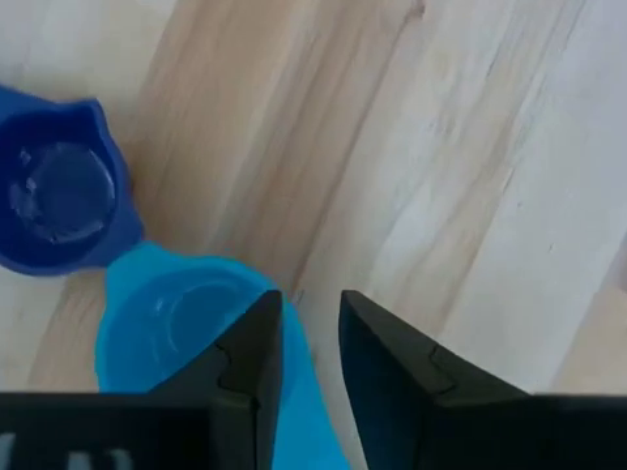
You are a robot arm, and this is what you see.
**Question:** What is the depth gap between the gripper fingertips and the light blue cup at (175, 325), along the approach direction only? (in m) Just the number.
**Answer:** 0.021

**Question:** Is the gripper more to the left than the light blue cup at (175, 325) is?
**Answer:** No

